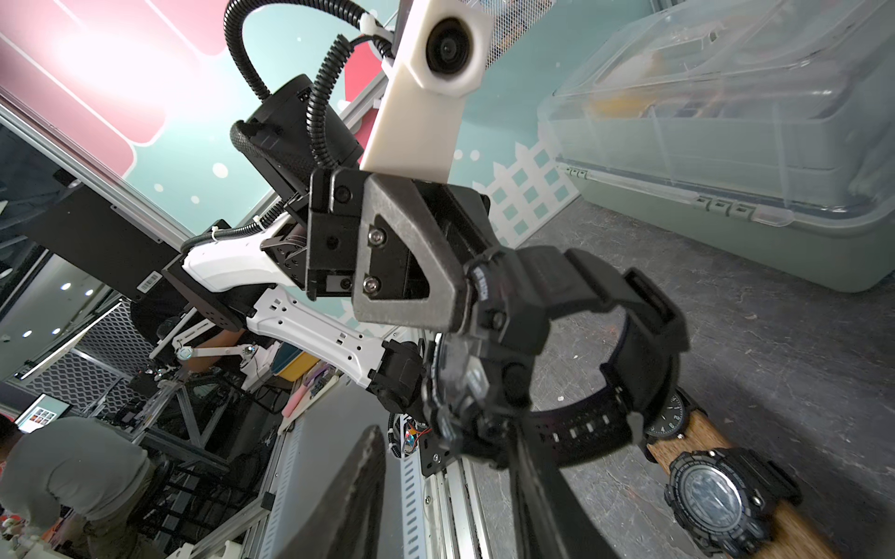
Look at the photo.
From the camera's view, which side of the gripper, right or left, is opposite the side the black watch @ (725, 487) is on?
left
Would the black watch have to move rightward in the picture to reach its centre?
no
